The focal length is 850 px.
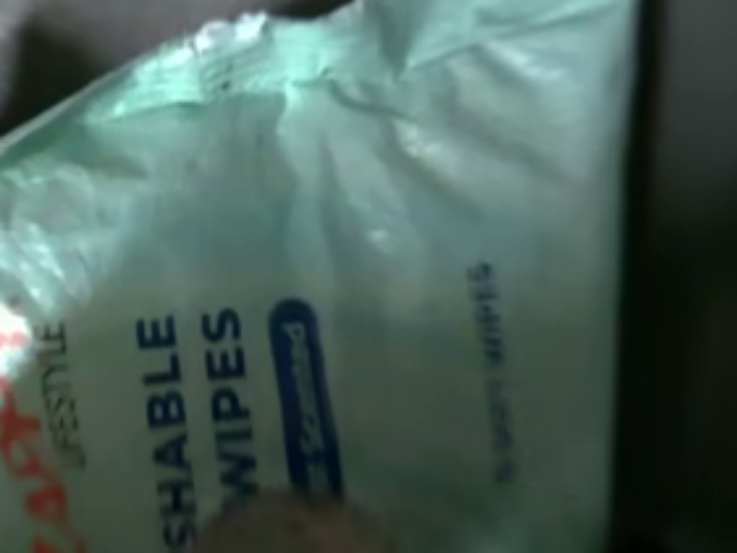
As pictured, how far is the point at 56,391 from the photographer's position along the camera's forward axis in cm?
8.3

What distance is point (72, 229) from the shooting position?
81 mm

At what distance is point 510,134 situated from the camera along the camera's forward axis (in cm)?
8.3

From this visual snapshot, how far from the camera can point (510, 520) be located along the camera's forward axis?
8.7cm

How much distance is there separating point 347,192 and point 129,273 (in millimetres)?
23

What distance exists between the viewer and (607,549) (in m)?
0.09

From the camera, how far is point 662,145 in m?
0.09

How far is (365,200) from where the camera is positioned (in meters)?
0.08

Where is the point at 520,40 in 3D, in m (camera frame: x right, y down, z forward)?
(0.014, -0.022, 0.083)

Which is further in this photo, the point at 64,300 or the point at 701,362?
the point at 701,362

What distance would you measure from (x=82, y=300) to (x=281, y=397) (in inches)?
0.86

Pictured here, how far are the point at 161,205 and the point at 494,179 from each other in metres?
0.03

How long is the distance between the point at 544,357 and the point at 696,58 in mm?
34

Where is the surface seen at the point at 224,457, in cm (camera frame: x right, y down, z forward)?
(-1.5, 1.8, 8.4)

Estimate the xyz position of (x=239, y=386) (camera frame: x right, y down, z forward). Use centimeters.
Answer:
(-1.3, 1.1, 8.3)

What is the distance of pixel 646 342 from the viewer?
0.10 m

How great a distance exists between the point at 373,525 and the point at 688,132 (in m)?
0.05

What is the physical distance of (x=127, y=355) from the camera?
3.22 inches

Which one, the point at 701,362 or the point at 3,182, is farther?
the point at 701,362

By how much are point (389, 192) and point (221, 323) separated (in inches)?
0.80
